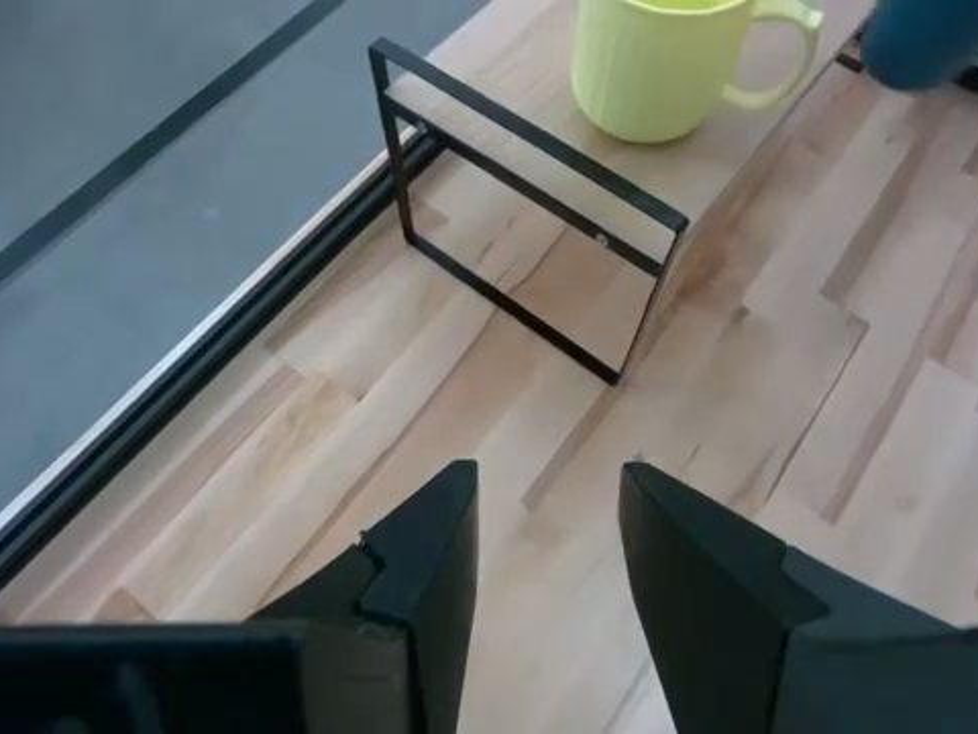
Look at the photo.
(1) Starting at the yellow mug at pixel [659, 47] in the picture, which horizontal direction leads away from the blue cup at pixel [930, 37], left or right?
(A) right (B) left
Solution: (B)
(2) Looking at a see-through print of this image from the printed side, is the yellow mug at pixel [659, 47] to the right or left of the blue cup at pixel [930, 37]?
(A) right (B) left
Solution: (B)
